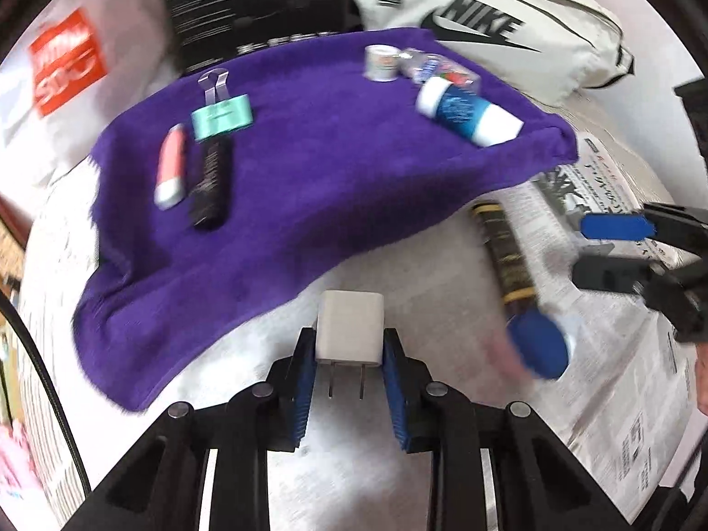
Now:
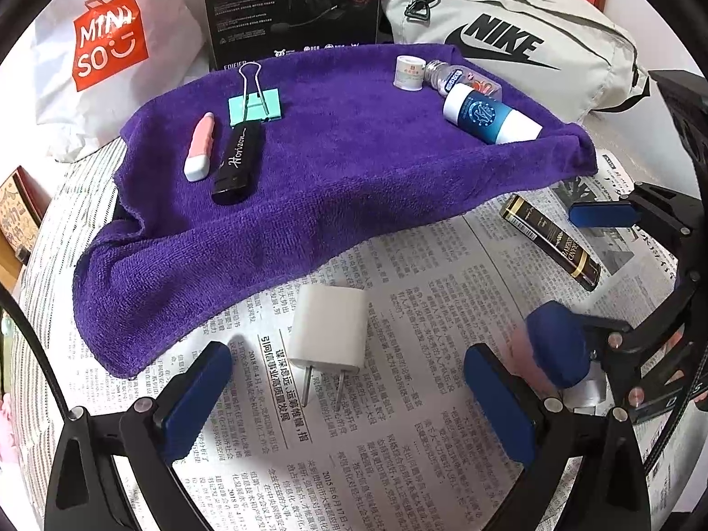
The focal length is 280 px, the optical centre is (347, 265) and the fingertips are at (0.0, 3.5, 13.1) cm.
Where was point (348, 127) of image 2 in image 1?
[320, 132]
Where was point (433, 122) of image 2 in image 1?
[408, 119]
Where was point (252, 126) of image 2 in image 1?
[224, 138]
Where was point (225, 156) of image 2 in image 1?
[199, 175]
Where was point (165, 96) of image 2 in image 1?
[130, 113]
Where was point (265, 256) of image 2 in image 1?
[250, 291]
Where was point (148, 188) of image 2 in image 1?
[126, 222]
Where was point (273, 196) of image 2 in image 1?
[251, 220]
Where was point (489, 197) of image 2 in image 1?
[465, 201]
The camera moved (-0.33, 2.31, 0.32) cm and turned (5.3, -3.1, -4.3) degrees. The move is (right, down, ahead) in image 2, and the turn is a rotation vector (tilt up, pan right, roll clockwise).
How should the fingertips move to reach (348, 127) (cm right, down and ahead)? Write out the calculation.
In image 1: (320, 132)
Lens distortion: small
With the camera's turn undone = (320, 132) rotated by (-5.3, 3.1, 4.3) degrees = (345, 162)
Shift in y = 162 - 127 = 35 px
Pixels from centre = 162 - 265 = -103 px
Depth = (focal length * move down - pixels from centre * move ahead) / shift = (280 * 2.31 - (-103) * 0.32) / 35 = (646.8 - (-32.96)) / 35 = 679.76 / 35 = 19.4 cm
Right of the camera ≈ 0.0 cm
Down from the camera ≈ -10.4 cm
From the fingertips = (right, down, depth) - fingertips = (0.0, -10.4, 19.4) - (0.0, 3.5, 13.1) = (0.0, -13.9, 6.3) cm
Would the fingertips close on that exact spot? no
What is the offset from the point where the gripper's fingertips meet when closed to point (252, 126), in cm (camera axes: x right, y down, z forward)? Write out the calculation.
In image 1: (224, 138)
Lens distortion: noticeable, but triangulation still works here
With the camera's turn undone = (224, 138) rotated by (-5.3, 3.1, 4.3) degrees = (254, 163)
Shift in y = 163 - 126 = 37 px
Pixels from centre = 163 - 265 = -102 px
Depth = (focal length * move down - pixels from centre * move ahead) / shift = (280 * 2.31 - (-102) * 0.32) / 37 = (646.8 - (-32.64)) / 37 = 679.44 / 37 = 18.4 cm
Right of the camera ≈ -7.2 cm
Down from the camera ≈ -10.5 cm
From the fingertips = (right, down, depth) - fingertips = (-7.2, -10.5, 18.4) - (0.0, 3.5, 13.1) = (-7.2, -14.0, 5.3) cm
Would the fingertips close on that exact spot? no
